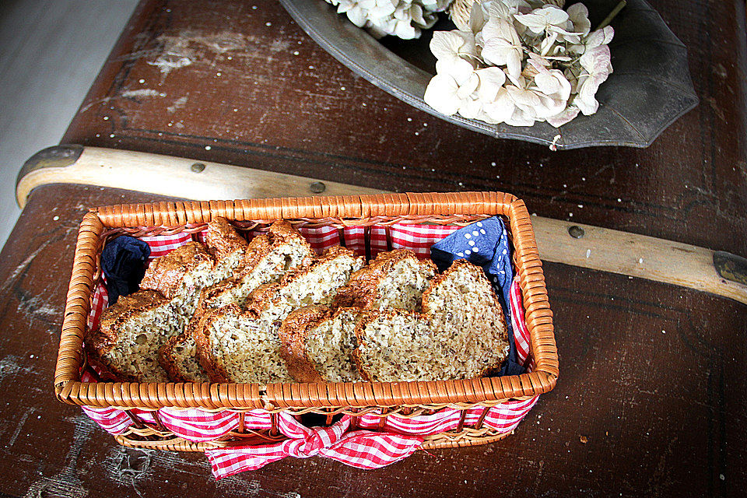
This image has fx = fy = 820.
Operator: Distance from camera: which is greater, the wicker basket or the point at (186, 224)?
Robot: the point at (186, 224)
Operator: Tell me if the gingham fabric bow is nearer to the camera than 20 cm. (Y/N)
Robot: N
Operator: Which is the more faraway one, the point at (419, 215) or the point at (313, 158)?
Robot: the point at (313, 158)
Operator: Estimate the distance from the camera to the point at (391, 371). Roughly is fine.
Robot: approximately 52 cm
Operator: I want to know how far the gingham fabric bow at (317, 446) is from the wicker basket at (303, 394). Roughly is fine.
Robot: approximately 6 cm
